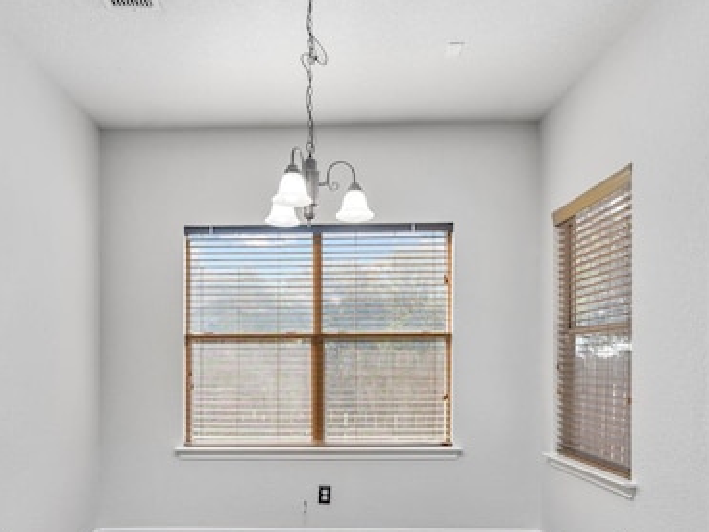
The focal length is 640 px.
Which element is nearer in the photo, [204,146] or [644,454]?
[644,454]

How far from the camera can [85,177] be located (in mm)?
4104

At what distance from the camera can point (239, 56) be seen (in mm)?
3448

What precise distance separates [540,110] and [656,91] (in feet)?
4.39

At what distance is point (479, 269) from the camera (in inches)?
172

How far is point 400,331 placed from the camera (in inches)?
171

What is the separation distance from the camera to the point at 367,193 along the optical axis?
14.5 ft

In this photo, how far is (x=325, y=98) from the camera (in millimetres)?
4027

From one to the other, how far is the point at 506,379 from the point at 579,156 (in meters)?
1.48

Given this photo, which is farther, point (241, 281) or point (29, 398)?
point (241, 281)

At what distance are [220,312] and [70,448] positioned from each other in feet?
4.22

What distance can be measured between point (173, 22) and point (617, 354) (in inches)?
107

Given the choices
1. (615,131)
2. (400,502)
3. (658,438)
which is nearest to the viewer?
(658,438)

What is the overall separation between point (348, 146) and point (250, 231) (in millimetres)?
872

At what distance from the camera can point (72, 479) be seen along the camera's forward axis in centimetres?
366

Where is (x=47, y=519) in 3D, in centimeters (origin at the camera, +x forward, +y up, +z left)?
(330, -140, 170)

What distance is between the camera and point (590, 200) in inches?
143

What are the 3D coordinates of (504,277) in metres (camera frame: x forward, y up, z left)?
(4.38, -0.09, -1.00)

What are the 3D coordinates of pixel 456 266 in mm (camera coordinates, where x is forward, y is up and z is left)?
(4371, -16, -677)

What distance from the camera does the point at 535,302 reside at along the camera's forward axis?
171 inches

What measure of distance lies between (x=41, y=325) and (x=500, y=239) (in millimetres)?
2905

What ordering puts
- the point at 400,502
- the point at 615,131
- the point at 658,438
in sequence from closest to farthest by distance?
1. the point at 658,438
2. the point at 615,131
3. the point at 400,502

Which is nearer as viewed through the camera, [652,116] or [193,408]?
[652,116]
